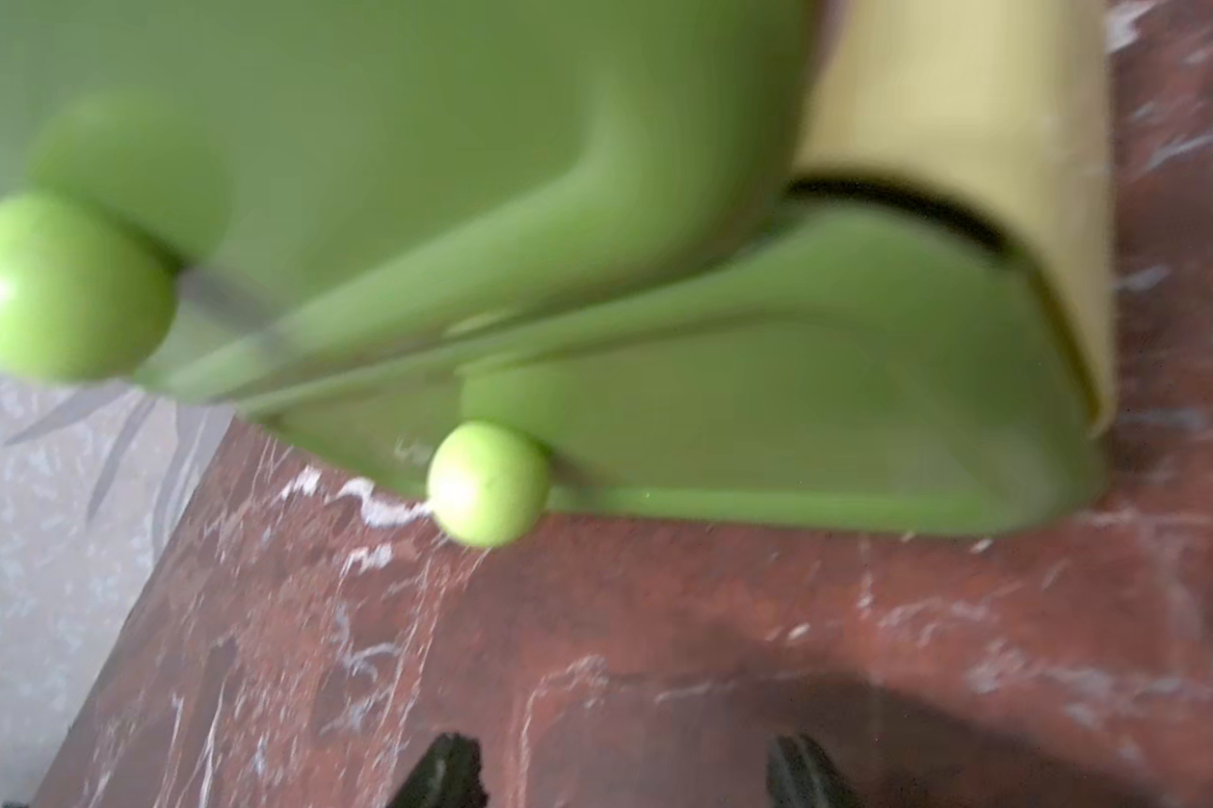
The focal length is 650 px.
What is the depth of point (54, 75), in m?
0.061
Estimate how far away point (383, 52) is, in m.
0.049
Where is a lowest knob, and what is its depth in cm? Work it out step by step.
Pixel: (487, 482)
Edge pixels: (428, 474), (547, 498)
Apparent size = √((547 - 428)² + (498 - 474)²) = 121 px
Real size ≈ 2.3 cm
Distance = focal length · real size / apparent size = 650 · 2.3 / 121 = 12.4 cm
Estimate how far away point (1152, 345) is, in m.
0.100
